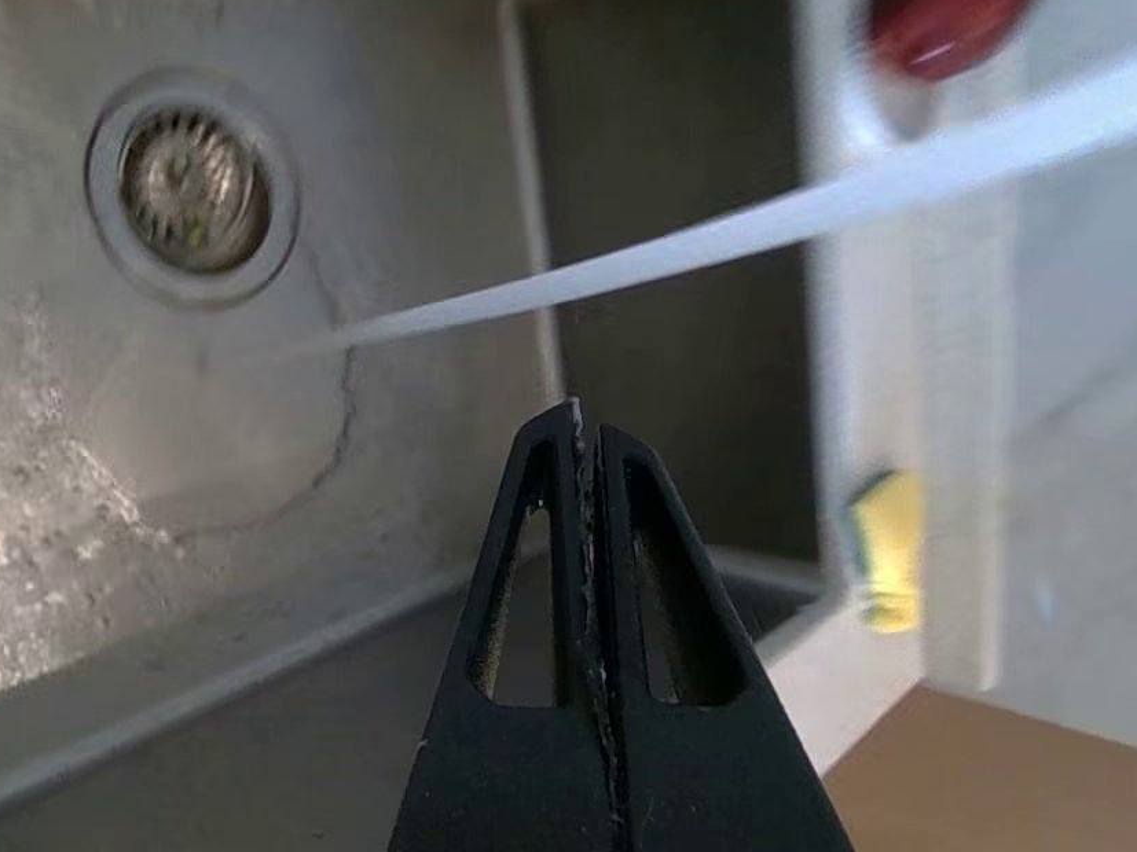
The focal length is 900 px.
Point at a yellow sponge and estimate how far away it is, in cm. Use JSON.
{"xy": [888, 506], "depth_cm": 53.5}
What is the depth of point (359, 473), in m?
0.58
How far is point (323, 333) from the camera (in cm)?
54.7
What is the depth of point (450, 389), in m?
0.61
